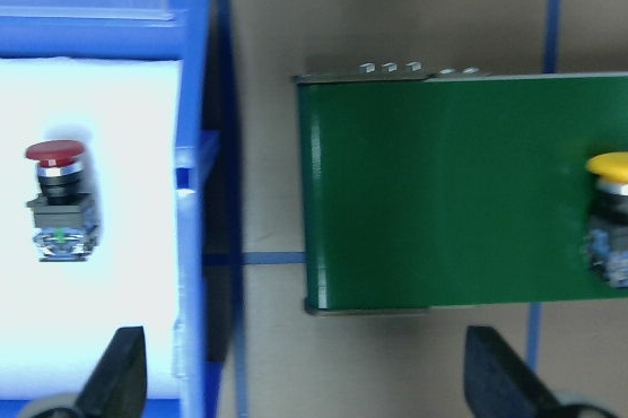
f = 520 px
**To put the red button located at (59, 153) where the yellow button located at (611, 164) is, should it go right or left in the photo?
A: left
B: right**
B

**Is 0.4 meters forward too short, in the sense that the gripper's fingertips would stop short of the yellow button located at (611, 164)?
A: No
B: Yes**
A

